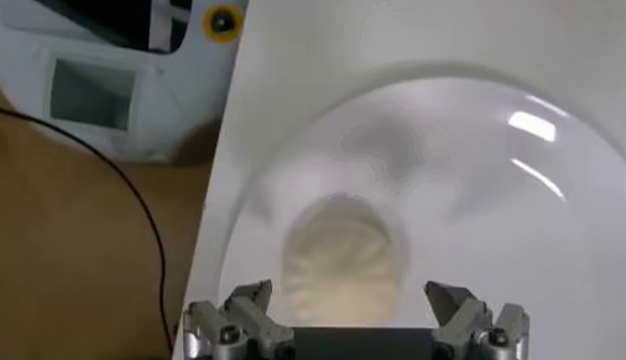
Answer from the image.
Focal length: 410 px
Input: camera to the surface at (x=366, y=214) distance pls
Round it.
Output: 29 cm
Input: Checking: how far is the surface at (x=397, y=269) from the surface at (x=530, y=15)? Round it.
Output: 22 cm
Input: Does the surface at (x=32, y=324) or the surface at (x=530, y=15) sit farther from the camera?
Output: the surface at (x=32, y=324)
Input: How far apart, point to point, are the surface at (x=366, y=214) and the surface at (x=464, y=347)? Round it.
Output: 15 cm
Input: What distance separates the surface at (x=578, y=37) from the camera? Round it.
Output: 31 cm
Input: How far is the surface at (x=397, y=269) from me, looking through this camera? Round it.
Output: 29 cm
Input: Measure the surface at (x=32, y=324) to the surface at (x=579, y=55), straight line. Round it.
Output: 129 cm
